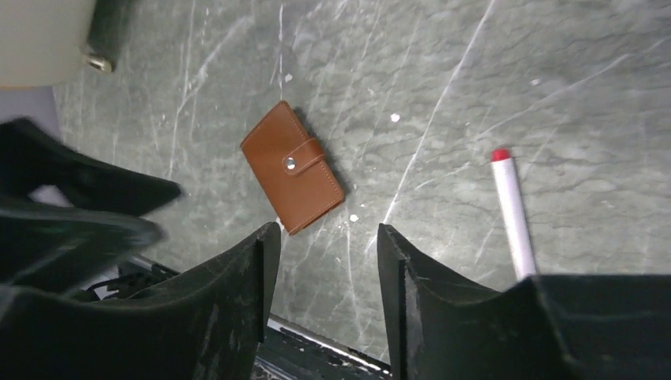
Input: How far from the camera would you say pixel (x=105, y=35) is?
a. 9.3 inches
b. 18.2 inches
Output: b
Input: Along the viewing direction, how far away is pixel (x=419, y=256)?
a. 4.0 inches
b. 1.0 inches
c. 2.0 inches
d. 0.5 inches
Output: a
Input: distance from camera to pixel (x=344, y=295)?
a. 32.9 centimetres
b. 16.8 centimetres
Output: a
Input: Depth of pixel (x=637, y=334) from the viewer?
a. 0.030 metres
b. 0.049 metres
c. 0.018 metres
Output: a
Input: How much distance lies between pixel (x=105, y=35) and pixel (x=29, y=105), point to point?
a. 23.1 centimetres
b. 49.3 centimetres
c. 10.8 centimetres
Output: a
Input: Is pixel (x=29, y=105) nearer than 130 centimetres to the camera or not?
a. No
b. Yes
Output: b
